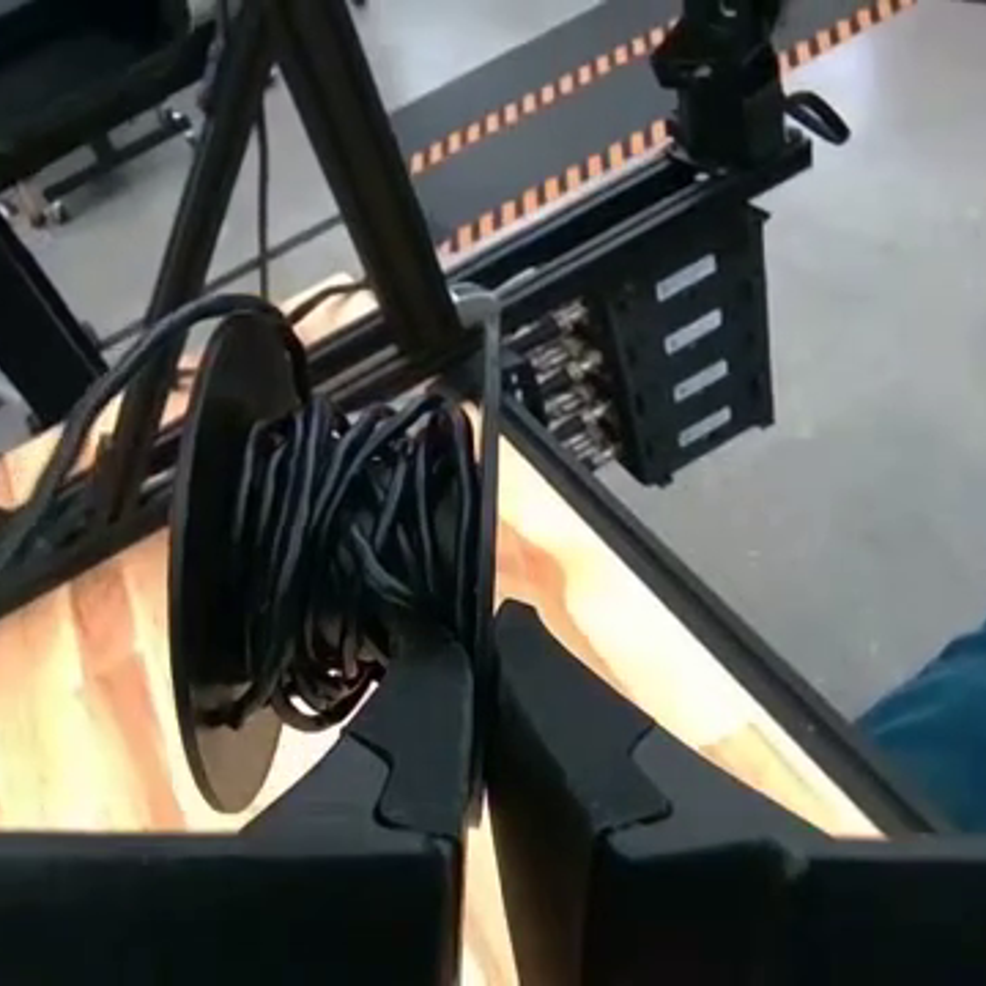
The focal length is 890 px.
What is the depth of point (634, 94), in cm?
228.2
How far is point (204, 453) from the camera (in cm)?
12.6
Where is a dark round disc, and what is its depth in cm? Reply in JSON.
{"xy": [242, 393], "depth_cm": 13.5}
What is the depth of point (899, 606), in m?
1.123
